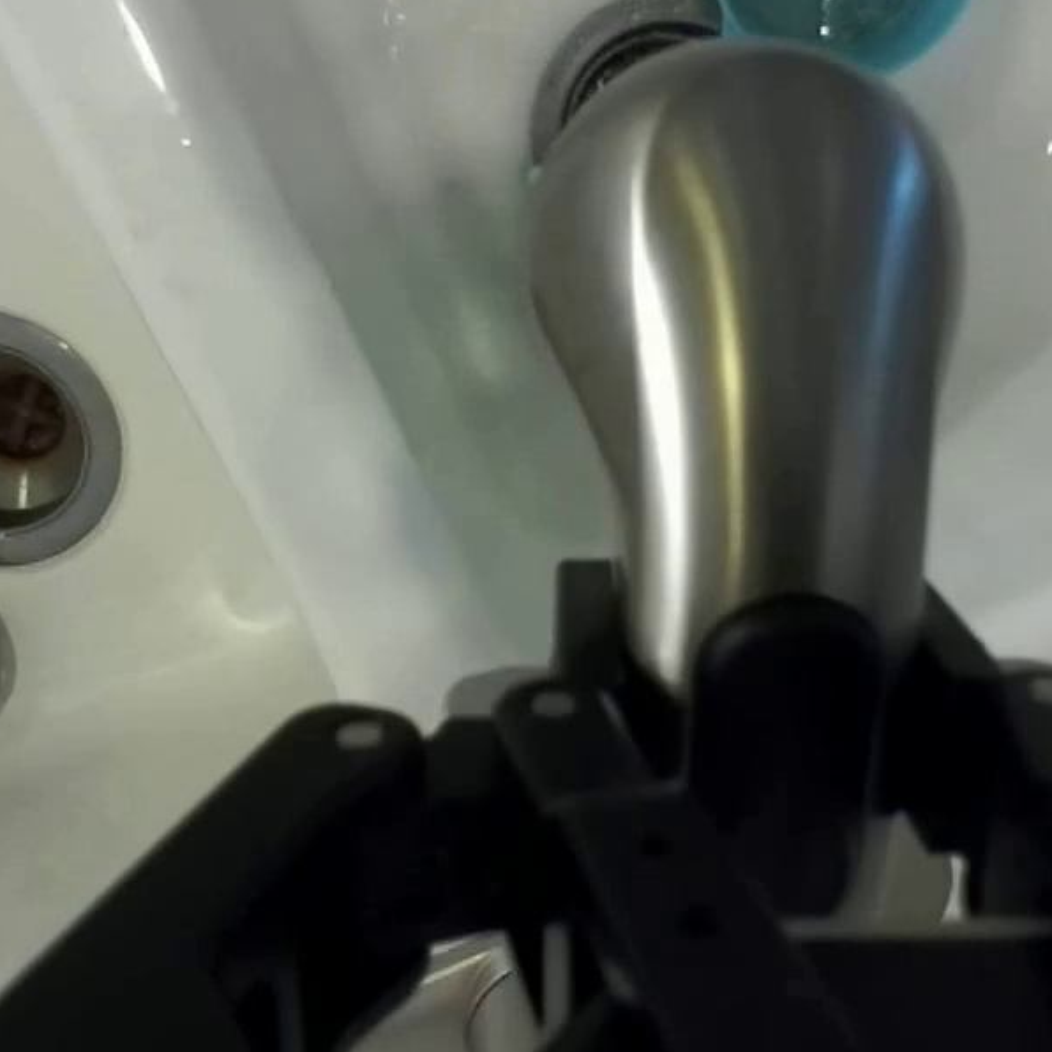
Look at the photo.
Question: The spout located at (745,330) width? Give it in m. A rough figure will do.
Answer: A grasp on the spout located at (745,330) requires a jaw opening of about 0.04m.

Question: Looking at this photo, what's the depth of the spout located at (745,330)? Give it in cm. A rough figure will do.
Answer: The spout located at (745,330) sits 14cm from the camera.

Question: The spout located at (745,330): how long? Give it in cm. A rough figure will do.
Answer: The estimate for the length of the spout located at (745,330) is 7cm.

